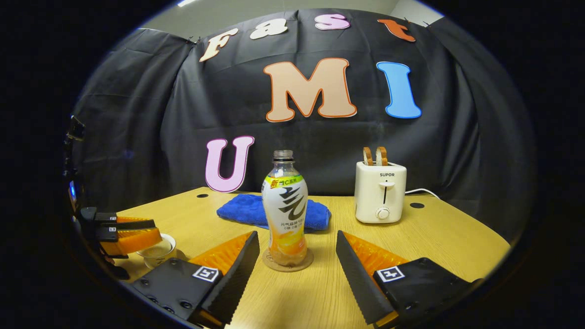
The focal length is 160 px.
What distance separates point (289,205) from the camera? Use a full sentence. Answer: The camera is separated from point (289,205) by 21.0 centimeters.
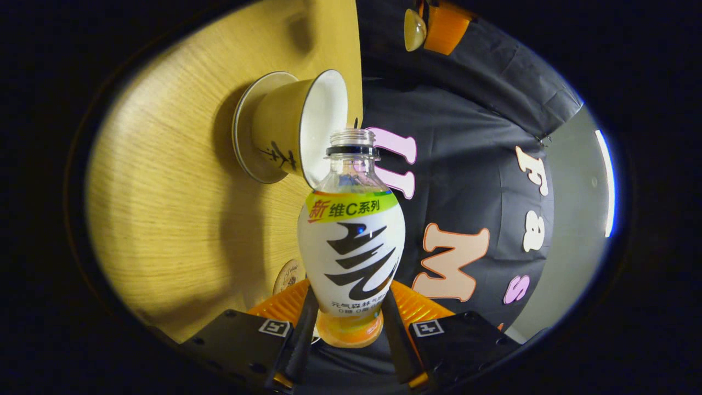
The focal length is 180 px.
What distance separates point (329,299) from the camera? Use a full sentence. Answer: The camera is separated from point (329,299) by 9.5 centimeters.
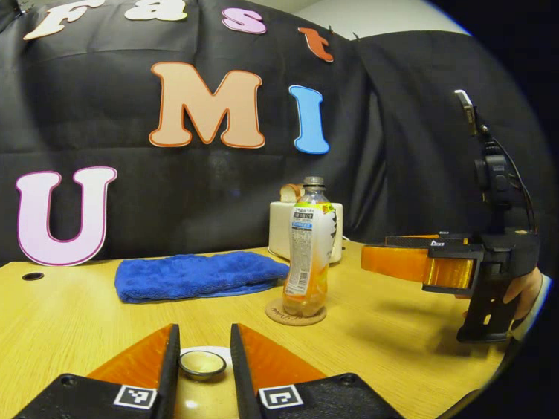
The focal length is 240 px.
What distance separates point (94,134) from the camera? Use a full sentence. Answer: The camera is separated from point (94,134) by 48.7 centimeters.
